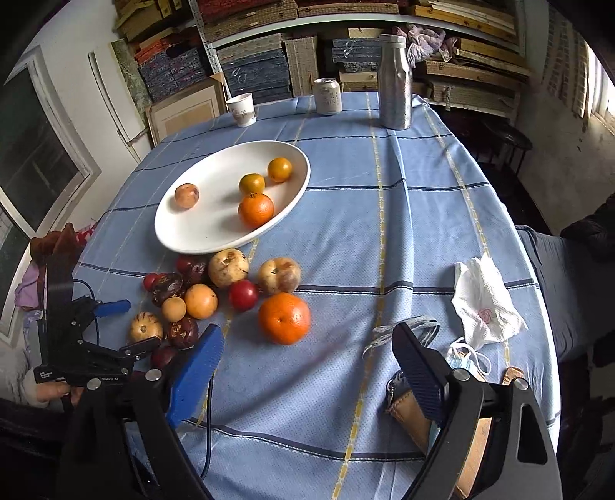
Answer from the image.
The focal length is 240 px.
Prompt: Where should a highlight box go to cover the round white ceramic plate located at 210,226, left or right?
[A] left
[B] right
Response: A

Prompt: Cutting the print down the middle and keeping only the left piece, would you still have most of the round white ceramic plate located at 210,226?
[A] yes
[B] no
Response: A

